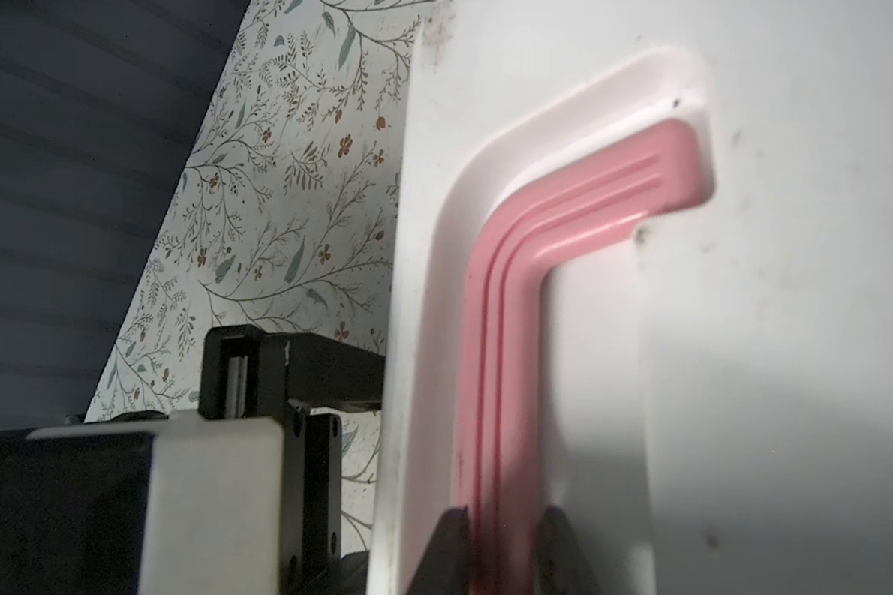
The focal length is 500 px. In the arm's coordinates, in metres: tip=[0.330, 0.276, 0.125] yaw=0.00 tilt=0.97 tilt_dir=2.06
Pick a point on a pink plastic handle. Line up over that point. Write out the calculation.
Pink plastic handle: at (582, 209)
Going straight down, the gripper lands at: (498, 538)
Offset right in the image ≈ 0.023 m
Offset up in the image ≈ 0.056 m
Image right, in the arm's axes = (cos(yaw), sin(yaw)) = (cos(0.00), sin(0.00)) = (1.000, 0.000)
Image up, in the arm's axes = (-sin(yaw), cos(yaw)) = (0.000, 1.000)
Move = offset right × image right + offset up × image up = 0.023 × (1.000, 0.000) + 0.056 × (0.000, 1.000) = (0.023, 0.056) m
Target = tip + move = (0.330, 0.276) + (0.023, 0.056) = (0.353, 0.332) m
Distance to move = √(0.023² + 0.056²) = 0.061 m
Lined up to begin with (within 0.02 m)? 0.061 ≥ 0.02, so no
